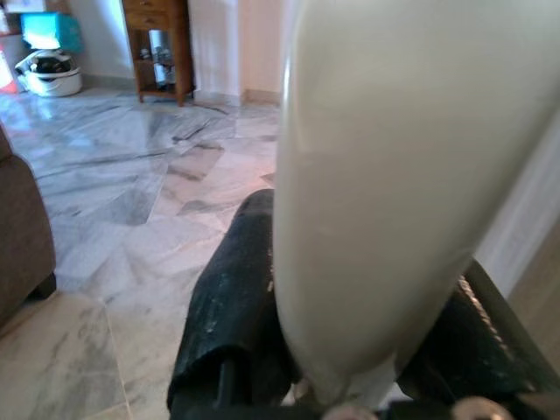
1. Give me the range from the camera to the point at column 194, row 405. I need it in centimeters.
6.9 cm
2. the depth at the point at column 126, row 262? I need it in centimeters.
121.3 cm
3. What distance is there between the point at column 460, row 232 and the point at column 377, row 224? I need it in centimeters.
1.5 cm
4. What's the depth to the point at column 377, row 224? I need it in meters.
0.065 m
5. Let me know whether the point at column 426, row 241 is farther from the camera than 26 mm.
yes
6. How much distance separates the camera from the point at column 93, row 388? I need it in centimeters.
86.3 cm
